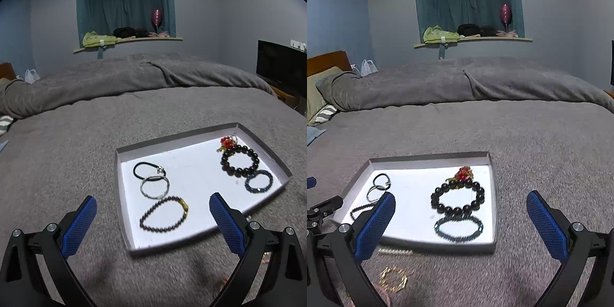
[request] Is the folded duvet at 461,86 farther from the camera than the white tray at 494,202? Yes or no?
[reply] yes
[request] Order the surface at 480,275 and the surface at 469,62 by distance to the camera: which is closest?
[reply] surface at 480,275
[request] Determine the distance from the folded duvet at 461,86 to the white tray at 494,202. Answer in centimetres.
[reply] 58.3
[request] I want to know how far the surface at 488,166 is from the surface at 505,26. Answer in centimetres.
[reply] 277.1
